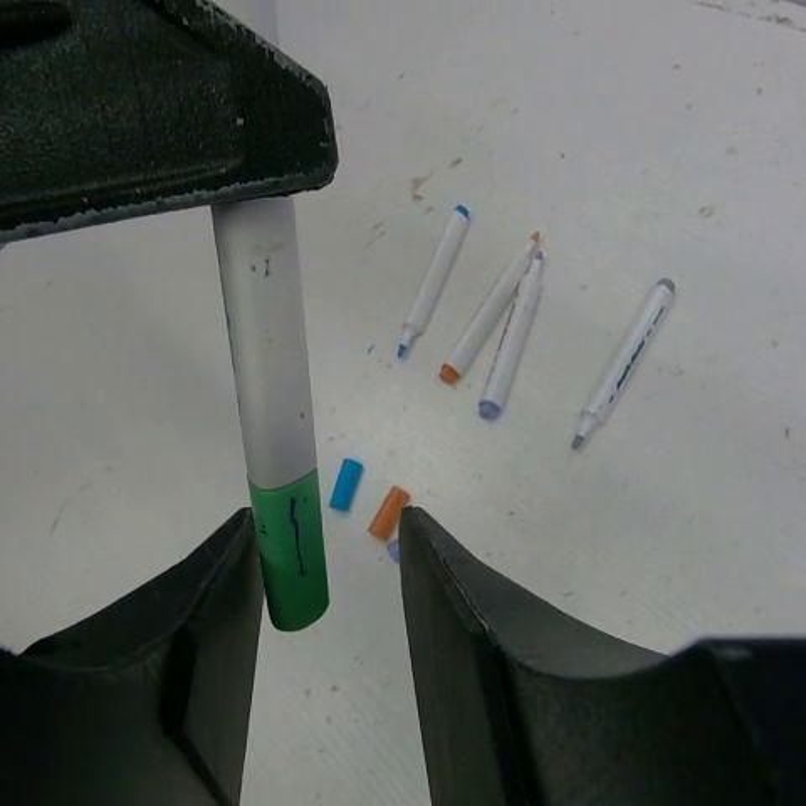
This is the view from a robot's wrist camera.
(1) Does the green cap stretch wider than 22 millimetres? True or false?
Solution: false
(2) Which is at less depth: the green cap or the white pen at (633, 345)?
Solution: the green cap
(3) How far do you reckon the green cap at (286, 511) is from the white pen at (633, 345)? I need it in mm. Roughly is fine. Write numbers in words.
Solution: three hundred eleven millimetres
